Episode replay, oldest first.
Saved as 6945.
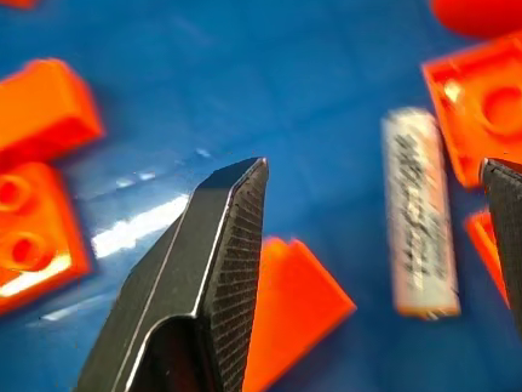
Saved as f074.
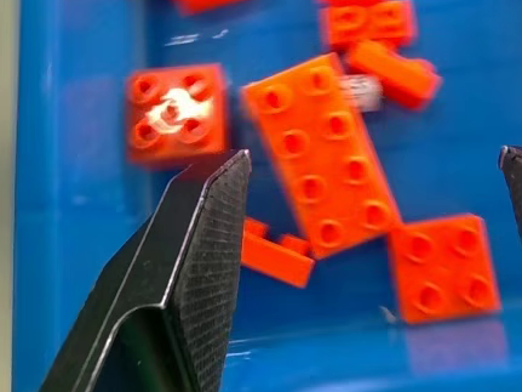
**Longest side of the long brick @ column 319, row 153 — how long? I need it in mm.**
59 millimetres

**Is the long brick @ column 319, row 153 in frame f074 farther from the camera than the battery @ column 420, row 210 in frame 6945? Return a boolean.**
True

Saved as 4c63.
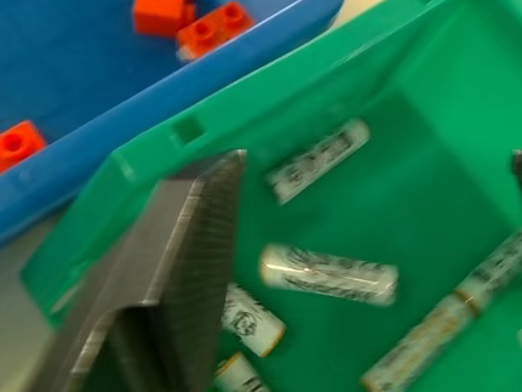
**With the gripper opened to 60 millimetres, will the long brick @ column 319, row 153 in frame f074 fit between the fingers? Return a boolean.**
True

